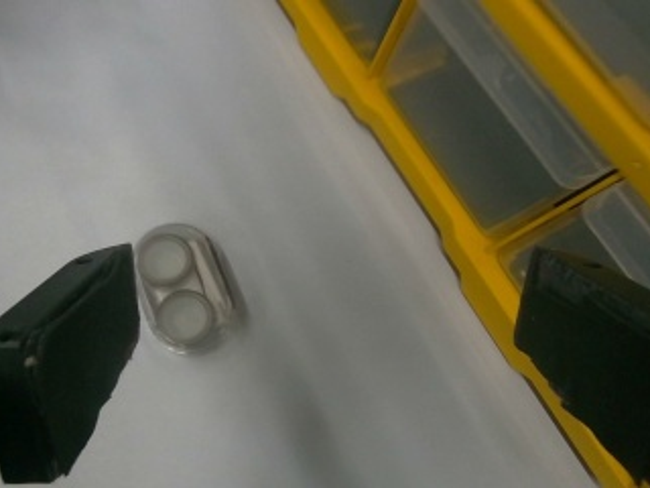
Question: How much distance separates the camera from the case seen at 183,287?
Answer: 20.2 cm.

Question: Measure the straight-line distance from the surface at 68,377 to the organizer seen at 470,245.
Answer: 21.3 cm.

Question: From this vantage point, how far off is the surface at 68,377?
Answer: 6.4 cm.

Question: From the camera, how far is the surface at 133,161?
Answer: 23.6 cm.

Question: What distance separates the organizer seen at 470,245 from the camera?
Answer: 24.1 cm.

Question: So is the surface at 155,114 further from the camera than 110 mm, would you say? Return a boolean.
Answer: True

